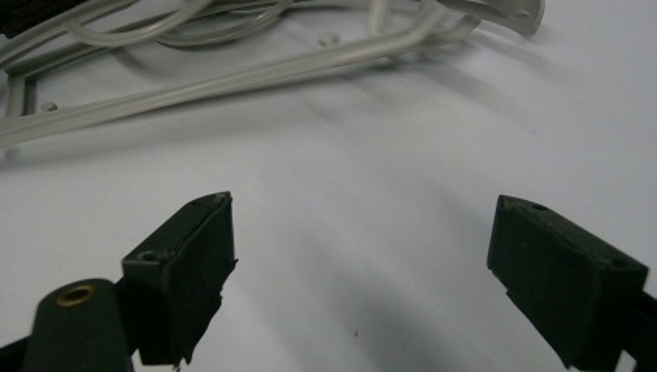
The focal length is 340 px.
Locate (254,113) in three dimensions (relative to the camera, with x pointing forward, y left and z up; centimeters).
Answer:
(20.8, 4.5, 4.4)

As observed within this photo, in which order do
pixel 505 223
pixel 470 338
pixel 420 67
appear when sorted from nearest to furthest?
1. pixel 505 223
2. pixel 470 338
3. pixel 420 67

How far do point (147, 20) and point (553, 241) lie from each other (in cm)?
30.8

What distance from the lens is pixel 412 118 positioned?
0.189 m

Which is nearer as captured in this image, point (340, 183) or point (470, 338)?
point (470, 338)

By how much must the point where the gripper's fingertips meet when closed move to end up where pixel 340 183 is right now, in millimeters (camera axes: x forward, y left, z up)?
(62, 3, 8)

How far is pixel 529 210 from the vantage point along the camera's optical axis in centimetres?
8.3

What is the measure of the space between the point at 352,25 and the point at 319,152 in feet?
0.368

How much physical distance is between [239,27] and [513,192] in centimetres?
21.3

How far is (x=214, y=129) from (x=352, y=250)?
4.52 inches

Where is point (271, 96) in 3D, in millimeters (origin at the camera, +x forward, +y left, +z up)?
(213, 35, 56)

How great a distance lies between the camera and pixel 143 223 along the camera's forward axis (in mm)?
179

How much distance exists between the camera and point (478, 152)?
17.2 cm

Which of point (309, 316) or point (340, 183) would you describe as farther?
point (340, 183)

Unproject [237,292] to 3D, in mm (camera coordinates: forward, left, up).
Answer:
(153, 41, -48)

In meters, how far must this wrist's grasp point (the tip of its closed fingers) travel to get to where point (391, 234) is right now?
0.051

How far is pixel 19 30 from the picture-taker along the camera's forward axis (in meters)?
0.288

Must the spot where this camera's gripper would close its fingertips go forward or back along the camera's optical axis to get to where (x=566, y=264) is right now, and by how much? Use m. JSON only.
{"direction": "back", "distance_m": 0.043}

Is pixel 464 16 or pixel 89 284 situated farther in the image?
pixel 464 16

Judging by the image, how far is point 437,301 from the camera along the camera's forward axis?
0.454ft

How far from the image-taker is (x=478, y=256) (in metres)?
0.145

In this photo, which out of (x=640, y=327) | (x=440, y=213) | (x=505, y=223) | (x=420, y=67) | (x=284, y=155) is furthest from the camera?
(x=420, y=67)

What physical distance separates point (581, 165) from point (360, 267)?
117mm

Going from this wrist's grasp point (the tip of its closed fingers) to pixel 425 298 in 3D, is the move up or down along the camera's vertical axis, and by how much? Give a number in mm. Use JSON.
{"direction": "down", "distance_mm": 40}

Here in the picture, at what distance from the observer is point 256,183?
18.1cm

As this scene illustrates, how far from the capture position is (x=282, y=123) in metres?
0.201

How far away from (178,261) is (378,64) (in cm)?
18.7
